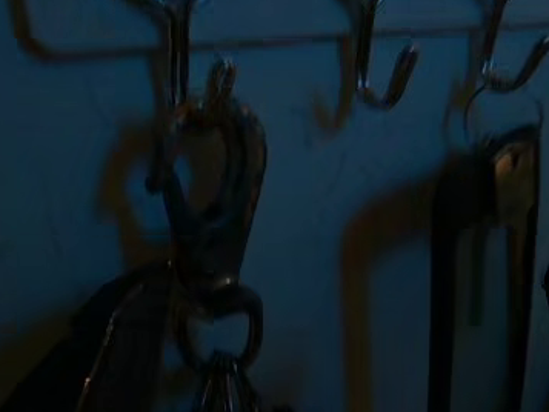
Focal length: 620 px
Estimate, in the real 3D scene, the distance from the clasp at x=214, y=202 to the spot at pixel x=408, y=77. In inches, please. Use a full sentence.
As the crow flies, the clasp at x=214, y=202 to the spot at pixel x=408, y=77 is 2.2 inches.
Is it the spot at pixel x=509, y=6 or the clasp at x=214, y=202 that's farther from the camera? Use a full sentence.
Out of the spot at pixel x=509, y=6 and the clasp at x=214, y=202, the one further from the camera is the spot at pixel x=509, y=6.
Need to know the nearer one: the spot at pixel x=148, y=174 or the spot at pixel x=408, y=77. Use a full sentence.
Comparing the spot at pixel x=148, y=174 with the spot at pixel x=408, y=77, the nearer to the camera is the spot at pixel x=148, y=174.
How far back from the lens is the spot at pixel x=532, y=160 in inches? Use a full sentence.
From the viewpoint of this photo, the spot at pixel x=532, y=160 is 6.4 inches away.
What depth would a depth sensor at the camera report for the spot at pixel x=491, y=251 in inches? Use a full sentence.
The z-distance from the camera to the spot at pixel x=491, y=251 is 6.5 inches.
What's the range from the camera to the spot at pixel x=223, y=43 in inches? Use a full sentence.
The distance between the lens and the spot at pixel x=223, y=43 is 4.5 inches.
Estimate the distance between the camera and the spot at pixel x=469, y=26. In inches, please. Use a full sentence.
The spot at pixel x=469, y=26 sits 5.7 inches from the camera.
